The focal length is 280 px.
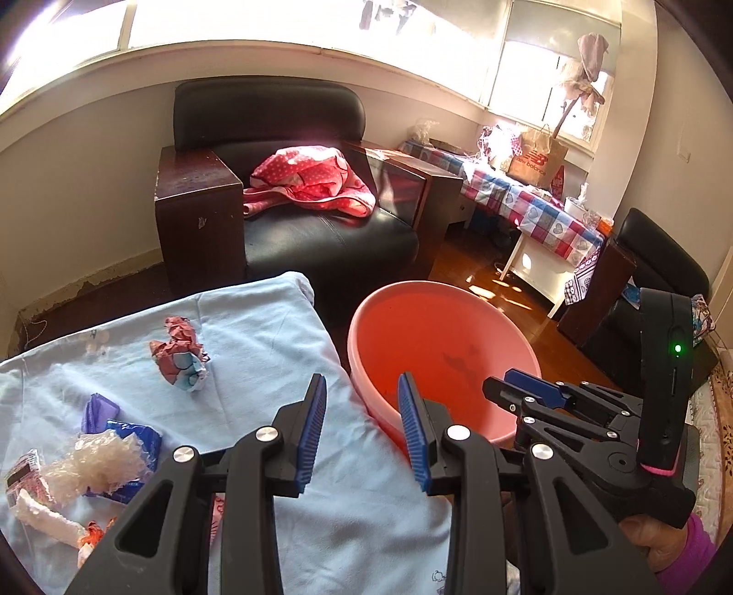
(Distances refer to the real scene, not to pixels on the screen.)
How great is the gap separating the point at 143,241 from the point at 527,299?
1.973 metres

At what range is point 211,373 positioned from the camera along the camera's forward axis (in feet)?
0.823

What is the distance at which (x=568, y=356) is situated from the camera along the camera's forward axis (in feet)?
3.617

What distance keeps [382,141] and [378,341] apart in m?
1.558

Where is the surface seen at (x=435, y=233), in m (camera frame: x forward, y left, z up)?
(0.959, -0.255, 0.280)

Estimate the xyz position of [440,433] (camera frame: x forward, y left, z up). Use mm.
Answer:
(80, -24, -38)

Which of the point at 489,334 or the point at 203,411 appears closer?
the point at 203,411

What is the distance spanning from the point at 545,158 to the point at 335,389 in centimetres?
177.7

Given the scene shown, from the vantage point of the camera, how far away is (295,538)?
0.158 meters

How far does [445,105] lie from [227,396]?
2.036 metres

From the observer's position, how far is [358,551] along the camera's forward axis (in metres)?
0.155

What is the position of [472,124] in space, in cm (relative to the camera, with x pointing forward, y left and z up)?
(176.9, -86.1, 148.8)

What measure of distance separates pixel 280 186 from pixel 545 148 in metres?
1.521

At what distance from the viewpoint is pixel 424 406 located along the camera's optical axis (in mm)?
94

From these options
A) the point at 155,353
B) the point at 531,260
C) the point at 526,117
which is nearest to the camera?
the point at 155,353

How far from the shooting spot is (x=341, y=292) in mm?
784

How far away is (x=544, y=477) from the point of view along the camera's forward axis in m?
0.054

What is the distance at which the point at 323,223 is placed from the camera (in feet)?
2.576

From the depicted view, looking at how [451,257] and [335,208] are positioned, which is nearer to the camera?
[335,208]

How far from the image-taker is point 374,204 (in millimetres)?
907

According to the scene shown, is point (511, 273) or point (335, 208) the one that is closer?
point (335, 208)

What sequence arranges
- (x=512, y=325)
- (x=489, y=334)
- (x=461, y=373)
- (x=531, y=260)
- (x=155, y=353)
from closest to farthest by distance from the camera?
(x=155, y=353) → (x=512, y=325) → (x=489, y=334) → (x=461, y=373) → (x=531, y=260)

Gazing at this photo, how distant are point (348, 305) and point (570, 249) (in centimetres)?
110.0
